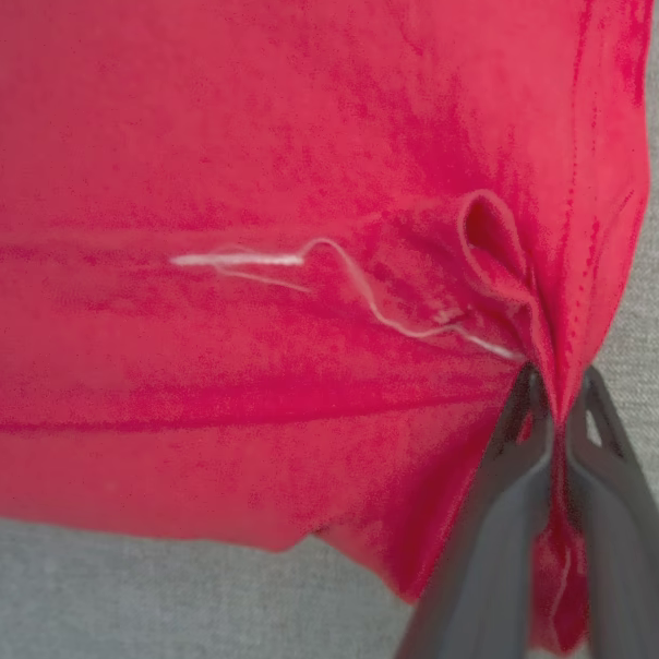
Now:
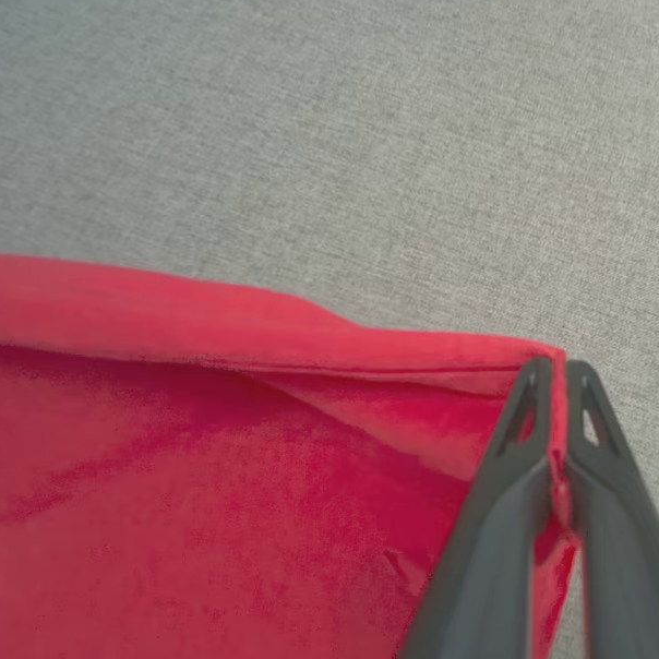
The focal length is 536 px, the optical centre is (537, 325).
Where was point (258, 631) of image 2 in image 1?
[324, 287]
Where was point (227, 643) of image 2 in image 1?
[294, 307]
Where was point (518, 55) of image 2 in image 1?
out of view
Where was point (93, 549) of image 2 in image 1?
[107, 244]
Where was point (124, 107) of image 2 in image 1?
out of view
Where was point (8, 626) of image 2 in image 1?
[44, 349]
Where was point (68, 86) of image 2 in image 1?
out of view
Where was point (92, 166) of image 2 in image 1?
out of view
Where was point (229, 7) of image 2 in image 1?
out of view
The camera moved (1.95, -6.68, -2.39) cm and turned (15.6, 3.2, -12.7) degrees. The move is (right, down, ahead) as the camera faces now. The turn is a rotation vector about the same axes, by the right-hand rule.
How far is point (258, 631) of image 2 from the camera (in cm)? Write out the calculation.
In image 1: (324, 287)
Lens distortion: small
With the camera's turn undone = (324, 287) rotated by (-15.6, -3.2, 12.7) degrees = (285, 383)
Disparity in y = 383 - 631 = -248 px
Pixels from centre = 383 - 325 = 58 px
Depth = (focal length * move down - pixels from centre * move ahead) / disparity = (536 * (-6.68) - 58 * (-2.39)) / (-248) = (-3580.48 - (-138.62)) / (-248) = -3441.86 / (-248) = 13.9 cm
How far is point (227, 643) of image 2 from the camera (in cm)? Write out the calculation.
In image 1: (294, 307)
Lens distortion: too large to triangulate
Depth ~ 13.4 cm
